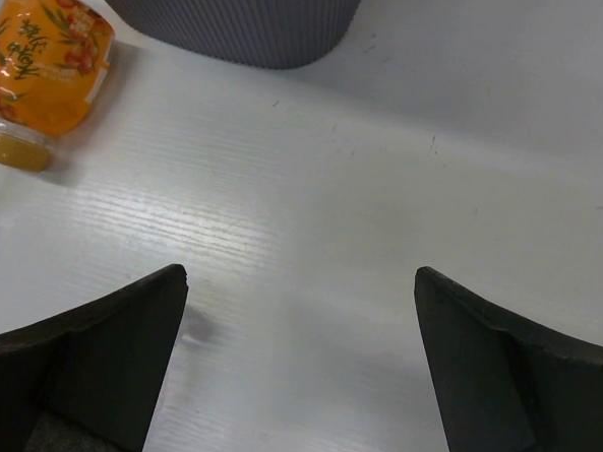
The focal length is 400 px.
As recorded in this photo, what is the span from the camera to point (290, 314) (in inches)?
10.56

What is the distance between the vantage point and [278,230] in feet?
0.910

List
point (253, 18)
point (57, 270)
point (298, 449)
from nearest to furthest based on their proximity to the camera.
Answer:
point (253, 18) → point (298, 449) → point (57, 270)

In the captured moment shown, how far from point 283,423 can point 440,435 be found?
101mm

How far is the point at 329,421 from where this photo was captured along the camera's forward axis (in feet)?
0.840

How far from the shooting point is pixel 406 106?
0.284m

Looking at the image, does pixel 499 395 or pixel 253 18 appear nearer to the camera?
pixel 499 395

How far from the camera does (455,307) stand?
0.342 ft

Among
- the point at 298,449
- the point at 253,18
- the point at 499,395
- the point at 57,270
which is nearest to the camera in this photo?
the point at 499,395

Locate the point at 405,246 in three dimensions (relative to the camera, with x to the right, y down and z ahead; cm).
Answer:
(7.0, 1.4, 26.9)

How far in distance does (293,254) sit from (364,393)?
0.102m

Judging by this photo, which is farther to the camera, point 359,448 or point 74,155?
point 74,155

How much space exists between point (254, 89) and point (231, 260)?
0.126 m

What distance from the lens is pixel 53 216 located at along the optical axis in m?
0.291

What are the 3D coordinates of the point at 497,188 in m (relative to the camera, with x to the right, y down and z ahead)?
(0.136, -0.026, 0.270)

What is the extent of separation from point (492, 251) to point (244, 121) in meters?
0.196

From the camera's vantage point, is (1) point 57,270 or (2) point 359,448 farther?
(1) point 57,270

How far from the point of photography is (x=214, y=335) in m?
0.270

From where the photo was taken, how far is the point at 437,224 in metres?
0.270

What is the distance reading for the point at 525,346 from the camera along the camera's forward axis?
0.074 meters

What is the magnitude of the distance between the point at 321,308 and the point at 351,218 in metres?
0.064

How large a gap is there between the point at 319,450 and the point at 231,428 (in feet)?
0.193

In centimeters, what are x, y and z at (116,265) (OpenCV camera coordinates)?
(-12.9, 2.8, 28.2)
